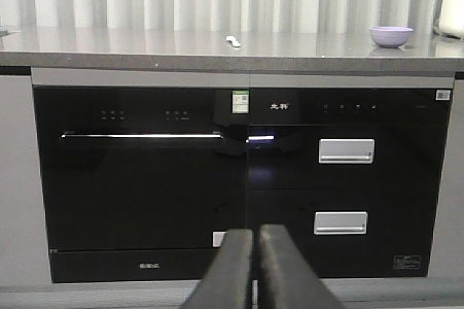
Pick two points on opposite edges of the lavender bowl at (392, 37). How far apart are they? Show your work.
Real span ≈ 11.7 cm
Endpoints: (370, 36), (409, 38)
Span in pixels = sqrt((409 - 370)^2 + (38 - 36)^2) = 39 px
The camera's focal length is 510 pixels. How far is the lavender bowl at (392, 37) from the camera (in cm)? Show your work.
Depth = focal length * real span / span in pixels = 510 * 11.7 / 39 = 153.0 cm
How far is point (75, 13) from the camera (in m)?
1.97
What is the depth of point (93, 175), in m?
1.46
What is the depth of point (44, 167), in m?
1.44
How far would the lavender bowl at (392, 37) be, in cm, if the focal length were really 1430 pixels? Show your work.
Depth = focal length * real span / span in pixels = 1430 * 11.7 / 39 = 429.0 cm
